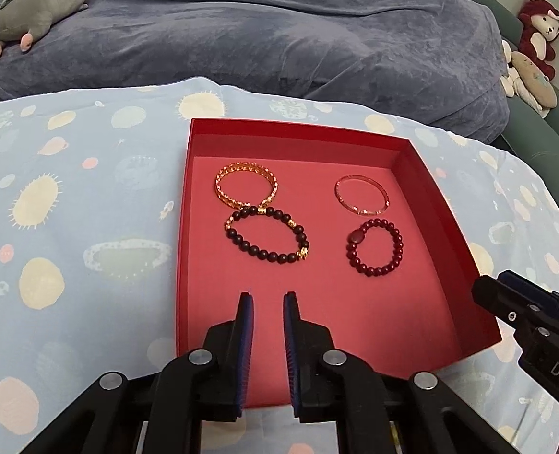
Looking at the spot at pixel (247,67) and the spot at pixel (144,206), the camera sits closer to the spot at pixel (144,206).
Looking at the spot at pixel (290,221) and the spot at pixel (280,340), the camera sits closer to the spot at pixel (280,340).
Looking at the spot at pixel (260,203) and the spot at pixel (368,125), the camera sits closer to the spot at pixel (260,203).
A straight line from the spot at pixel (260,203) to the spot at pixel (290,221) would be 3.1 centimetres long.
distance from the spot at pixel (247,67) to the spot at pixel (368,125) is roughly 46.8 centimetres
The camera is separated from the spot at pixel (192,184) by 26.9 centimetres.
The spot at pixel (280,340) and the spot at pixel (144,206) sit about 16.3 centimetres from each other.
